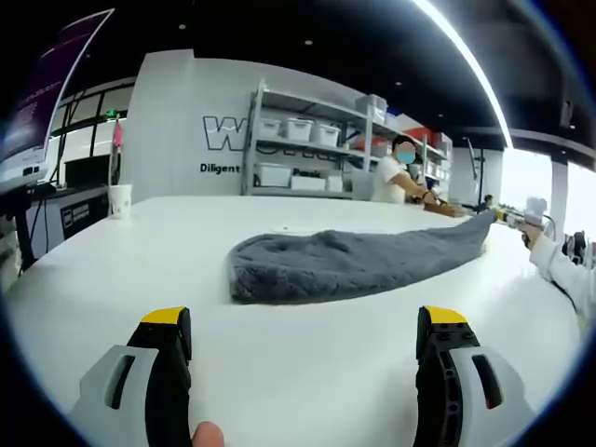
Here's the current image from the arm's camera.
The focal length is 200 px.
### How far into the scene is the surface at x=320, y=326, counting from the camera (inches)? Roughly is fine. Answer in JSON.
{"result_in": 5}

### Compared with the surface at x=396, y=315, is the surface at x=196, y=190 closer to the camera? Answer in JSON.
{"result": false}

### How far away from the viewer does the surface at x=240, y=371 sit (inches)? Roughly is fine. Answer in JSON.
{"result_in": 3}

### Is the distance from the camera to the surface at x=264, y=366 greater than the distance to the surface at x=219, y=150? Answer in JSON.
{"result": false}

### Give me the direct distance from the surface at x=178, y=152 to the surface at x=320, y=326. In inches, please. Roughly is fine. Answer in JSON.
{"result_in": 106}

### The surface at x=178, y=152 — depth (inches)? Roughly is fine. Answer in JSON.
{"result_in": 81}

